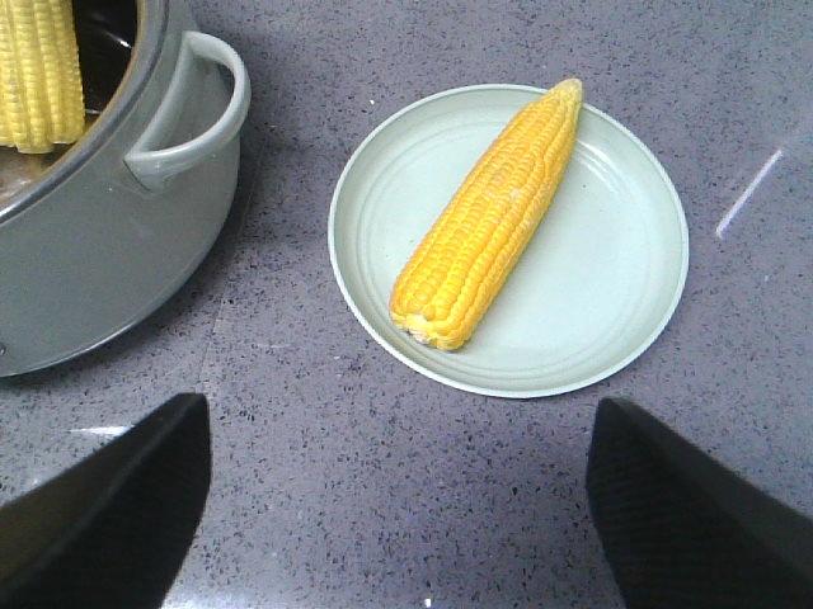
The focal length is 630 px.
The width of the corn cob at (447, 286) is 1.8 in.
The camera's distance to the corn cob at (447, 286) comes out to 12.1 in.
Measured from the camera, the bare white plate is 13.8 in away.
